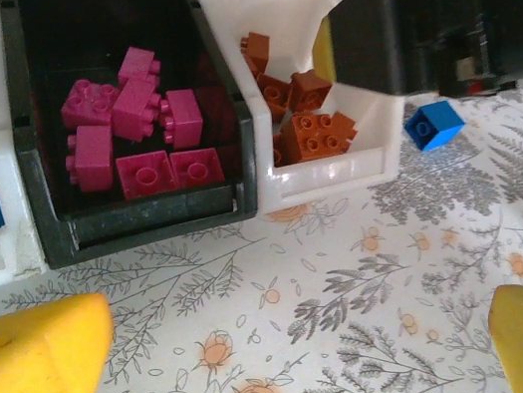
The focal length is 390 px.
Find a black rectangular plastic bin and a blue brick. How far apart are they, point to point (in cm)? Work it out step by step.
Black rectangular plastic bin: at (71, 26), depth ≈ 27.2 cm
Blue brick: at (433, 126), depth ≈ 35.4 cm
Gap in the image plane ≈ 29.3 cm
Depth gap = 35.4 − 27.2 = 8.2 cm
Total distance = √(gap in the image plane² + depth gap²) = √(29.3² + 8.2²) = 30.4 cm
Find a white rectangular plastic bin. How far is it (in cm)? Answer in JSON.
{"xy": [285, 11], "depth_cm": 34.2}
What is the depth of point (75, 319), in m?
0.081
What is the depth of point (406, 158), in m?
0.363
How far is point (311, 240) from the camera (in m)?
0.286
